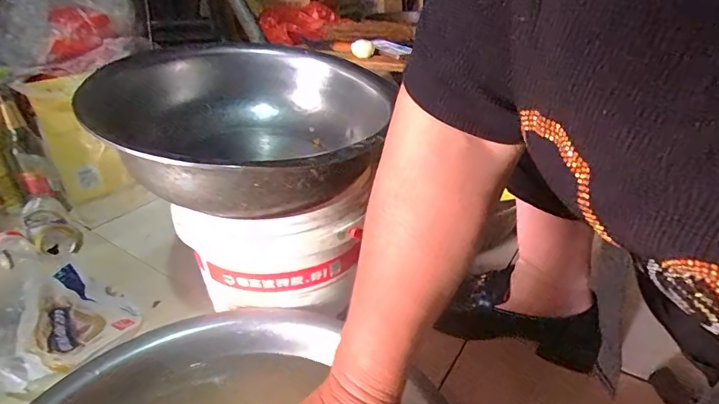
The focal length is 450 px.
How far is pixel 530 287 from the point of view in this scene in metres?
0.569

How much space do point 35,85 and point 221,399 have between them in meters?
0.682

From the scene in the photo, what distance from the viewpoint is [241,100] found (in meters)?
0.643

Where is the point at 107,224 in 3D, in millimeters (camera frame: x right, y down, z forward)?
(-515, 46, 920)

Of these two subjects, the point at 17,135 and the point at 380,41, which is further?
the point at 380,41

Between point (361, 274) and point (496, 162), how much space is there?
123mm

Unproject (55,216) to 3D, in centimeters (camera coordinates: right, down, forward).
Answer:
(-58.1, 2.8, 86.2)

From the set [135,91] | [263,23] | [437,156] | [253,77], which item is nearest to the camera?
[437,156]

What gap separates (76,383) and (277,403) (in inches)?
8.22

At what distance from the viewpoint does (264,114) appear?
652mm

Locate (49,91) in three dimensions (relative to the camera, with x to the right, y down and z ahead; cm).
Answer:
(-58.0, -20.8, 84.4)

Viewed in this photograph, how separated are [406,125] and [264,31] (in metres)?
1.115

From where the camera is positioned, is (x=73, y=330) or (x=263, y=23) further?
(x=263, y=23)

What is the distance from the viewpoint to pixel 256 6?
1.331 m

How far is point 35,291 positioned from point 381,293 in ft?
1.784

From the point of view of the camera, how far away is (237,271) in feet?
1.621

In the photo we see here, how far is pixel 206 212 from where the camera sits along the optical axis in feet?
1.432

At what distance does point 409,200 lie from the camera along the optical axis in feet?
0.950

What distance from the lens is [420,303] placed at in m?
0.298

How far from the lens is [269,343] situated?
1.649ft

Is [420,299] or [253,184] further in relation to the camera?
[253,184]

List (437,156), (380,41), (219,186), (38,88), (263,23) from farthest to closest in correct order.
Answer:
(263,23) → (380,41) → (38,88) → (219,186) → (437,156)

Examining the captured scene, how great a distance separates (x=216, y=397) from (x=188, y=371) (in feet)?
0.150
